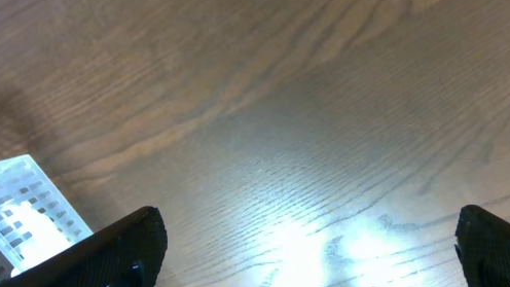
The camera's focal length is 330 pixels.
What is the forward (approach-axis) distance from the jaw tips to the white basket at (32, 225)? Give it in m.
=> 0.174 metres.
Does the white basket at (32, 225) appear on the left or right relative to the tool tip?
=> Left.
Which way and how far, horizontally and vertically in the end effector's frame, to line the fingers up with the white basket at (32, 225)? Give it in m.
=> 0.267 metres left / 0.166 metres down.
